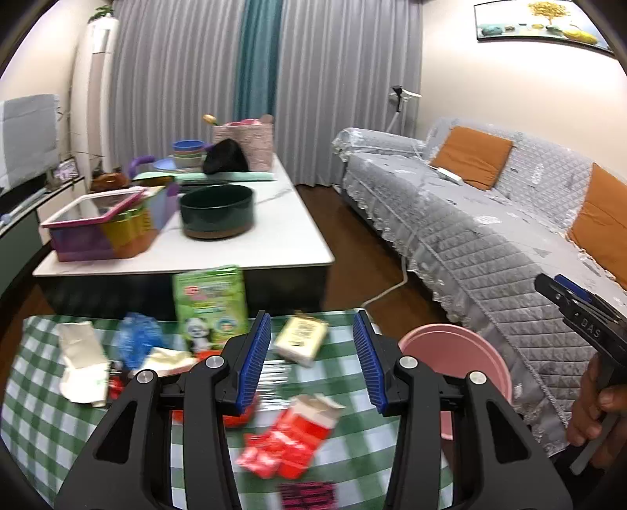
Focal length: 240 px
Who is nearer to the camera, the red carton at x=290, y=443 or the white coffee table at x=274, y=243?
Answer: red carton
What's the front-to-back distance from the blue wrapper at x=137, y=341 to the dark green bowl at x=218, y=212, relative to the camera in cm?
Answer: 9.8
Which one is farther, camera-wise: the cream box at x=302, y=343 or the pink bin at x=451, y=334?
Answer: pink bin
Any idea how far the red carton at x=290, y=443 is from the green panda pack at x=210, y=310 in cm?
Answer: 19.7
At what distance from the camera does the green panda pack at x=210, y=310 appear in cm?
Answer: 29.8
